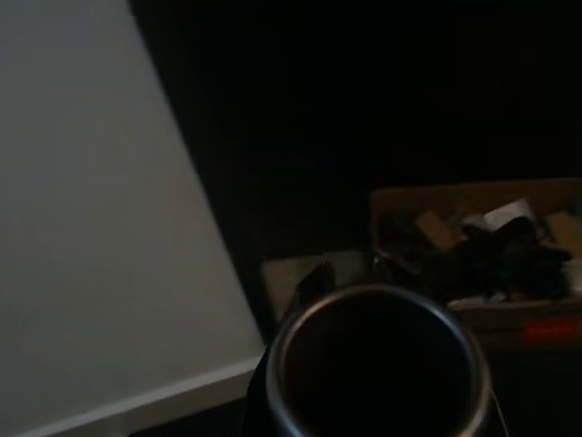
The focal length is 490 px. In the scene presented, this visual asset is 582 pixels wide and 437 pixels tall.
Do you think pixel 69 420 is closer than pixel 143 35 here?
No

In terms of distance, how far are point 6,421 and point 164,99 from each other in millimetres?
641

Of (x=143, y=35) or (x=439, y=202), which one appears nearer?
(x=143, y=35)

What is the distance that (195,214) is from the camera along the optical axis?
608 millimetres

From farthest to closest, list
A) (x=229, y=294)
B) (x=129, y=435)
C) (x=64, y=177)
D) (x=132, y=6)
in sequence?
(x=129, y=435) > (x=229, y=294) > (x=64, y=177) > (x=132, y=6)

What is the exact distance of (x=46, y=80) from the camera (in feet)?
1.530

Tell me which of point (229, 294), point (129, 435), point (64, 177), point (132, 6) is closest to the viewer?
point (132, 6)

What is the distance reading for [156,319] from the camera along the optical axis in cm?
72.2

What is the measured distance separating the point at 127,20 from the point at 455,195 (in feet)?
2.170

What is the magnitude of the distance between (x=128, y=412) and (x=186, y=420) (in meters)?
0.100

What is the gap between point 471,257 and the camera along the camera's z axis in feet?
2.717

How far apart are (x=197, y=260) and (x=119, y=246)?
0.323ft

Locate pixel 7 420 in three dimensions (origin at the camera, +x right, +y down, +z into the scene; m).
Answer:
(-0.458, 0.327, 0.810)

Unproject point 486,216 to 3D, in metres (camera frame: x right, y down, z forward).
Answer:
(0.368, -0.004, 0.904)

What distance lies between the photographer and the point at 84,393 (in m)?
0.806

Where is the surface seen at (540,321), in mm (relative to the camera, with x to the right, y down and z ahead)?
(408, 169, 771)

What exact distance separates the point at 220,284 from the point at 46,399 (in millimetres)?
363

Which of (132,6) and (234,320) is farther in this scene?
(234,320)

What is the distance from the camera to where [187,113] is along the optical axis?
1.675 ft

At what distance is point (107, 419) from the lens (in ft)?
2.762

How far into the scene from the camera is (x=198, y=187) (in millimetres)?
584

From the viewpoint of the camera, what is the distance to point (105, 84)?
47.8 centimetres

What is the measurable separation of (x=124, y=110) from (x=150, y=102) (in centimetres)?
2.6
